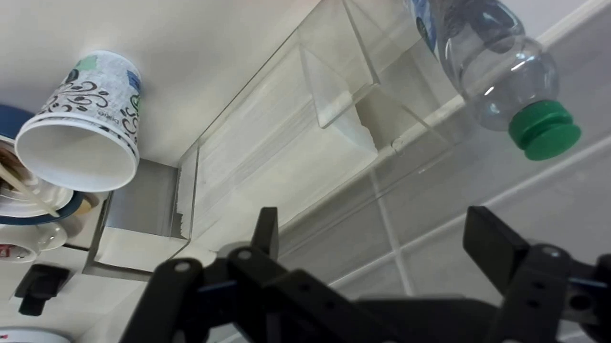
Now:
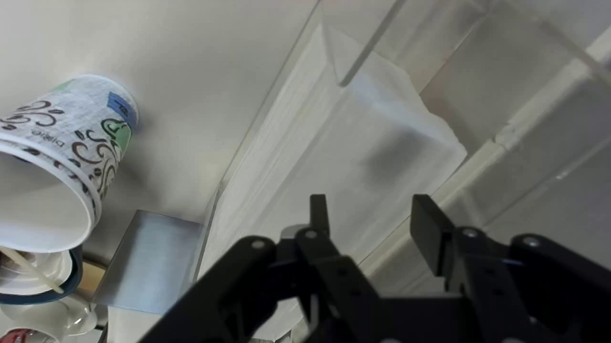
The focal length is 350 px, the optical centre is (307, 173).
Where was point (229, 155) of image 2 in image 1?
[209, 120]
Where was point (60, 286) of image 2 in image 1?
[56, 211]
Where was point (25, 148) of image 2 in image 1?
[100, 127]
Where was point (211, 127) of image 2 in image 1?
[200, 100]
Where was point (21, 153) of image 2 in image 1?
[98, 129]
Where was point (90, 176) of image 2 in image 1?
[134, 143]
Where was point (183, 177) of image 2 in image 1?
[168, 132]
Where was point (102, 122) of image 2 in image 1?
[130, 99]
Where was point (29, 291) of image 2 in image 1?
[24, 214]
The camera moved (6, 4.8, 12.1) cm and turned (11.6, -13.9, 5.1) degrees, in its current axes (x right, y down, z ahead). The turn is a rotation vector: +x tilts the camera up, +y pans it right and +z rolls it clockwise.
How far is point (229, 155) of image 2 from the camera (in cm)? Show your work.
Same point in image 1: (209, 120)
Lens distortion: small
With the camera's turn undone = (209, 120) rotated by (-11.6, 13.9, -5.1) degrees = (296, 197)
Parallax in x = 296 - 229 = 67 px
Pixels from centre = 296 - 307 = -11 px
Depth = (focal length · move right - pixels from centre · move ahead) / parallax = (350 · 6 - (-11) · 12.1) / 67 = (2100 - (-133.1)) / 67 = 2233.1 / 67 = 33.3 cm
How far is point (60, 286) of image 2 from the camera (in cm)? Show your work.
Same point in image 1: (56, 211)
Lens distortion: small
With the camera's turn undone = (56, 211) rotated by (-11.6, 13.9, -5.1) degrees = (166, 293)
Parallax in x = 166 - 60 = 106 px
Pixels from centre = 166 - 307 = -141 px
Depth = (focal length · move right - pixels from centre · move ahead) / parallax = (350 · 6 - (-141) · 12.1) / 106 = (2100 - (-1706.1)) / 106 = 3806.1 / 106 = 35.9 cm
